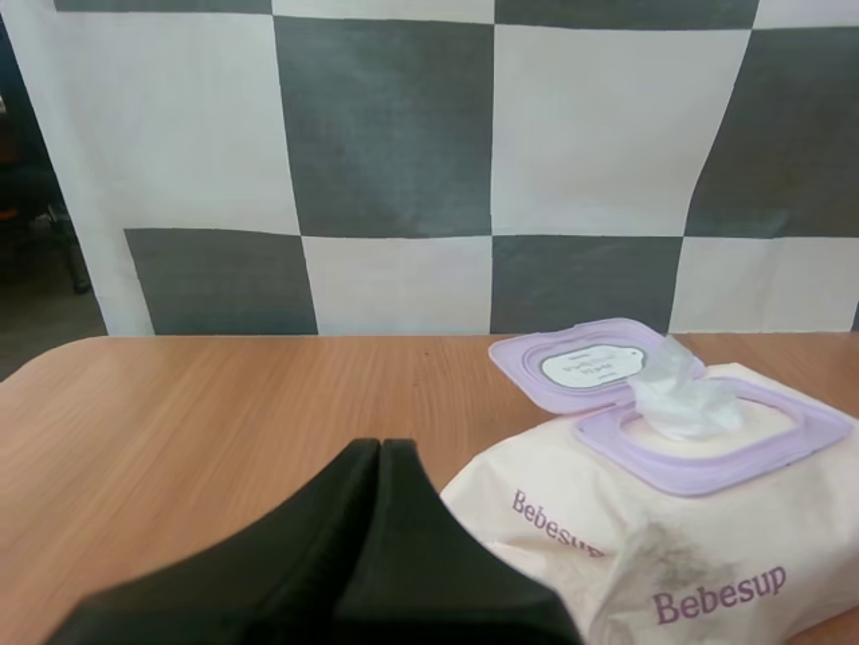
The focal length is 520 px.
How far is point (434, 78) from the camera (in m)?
0.363
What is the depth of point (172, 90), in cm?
37.1
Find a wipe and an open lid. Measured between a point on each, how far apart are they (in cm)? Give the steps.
Wipe: at (683, 401), depth ~ 22.1 cm
Open lid: at (580, 364), depth ~ 28.2 cm
Difference across the image ~ 2.9 cm
Depth difference = 28.2 - 22.1 = 6.1 cm
Straight-line distance = sqrt(difference across the image**2 + depth difference**2) = sqrt(2.9**2 + 6.1**2) = 6.8 cm
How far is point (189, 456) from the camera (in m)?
0.331
